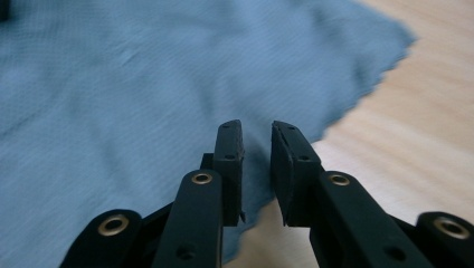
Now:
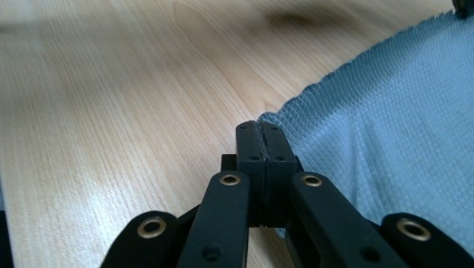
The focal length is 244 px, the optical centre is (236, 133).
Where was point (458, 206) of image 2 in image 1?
[96, 39]
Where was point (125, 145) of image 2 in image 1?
out of view
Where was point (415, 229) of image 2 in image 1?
on the gripper
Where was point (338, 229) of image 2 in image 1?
on the gripper
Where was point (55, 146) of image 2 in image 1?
out of view
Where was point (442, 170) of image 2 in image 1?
[95, 17]
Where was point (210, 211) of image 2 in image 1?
on the gripper
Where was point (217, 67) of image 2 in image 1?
out of view
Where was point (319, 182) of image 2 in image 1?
on the gripper
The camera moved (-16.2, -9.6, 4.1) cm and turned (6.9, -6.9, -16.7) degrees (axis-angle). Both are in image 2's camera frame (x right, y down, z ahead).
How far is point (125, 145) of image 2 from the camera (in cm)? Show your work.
Same point in image 1: out of view, so can't triangulate
Depth by eye ≈ 12.9 cm
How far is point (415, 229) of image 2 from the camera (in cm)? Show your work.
Same point in image 1: it moves with the camera, so can't triangulate
Depth by eye ≈ 5.7 cm
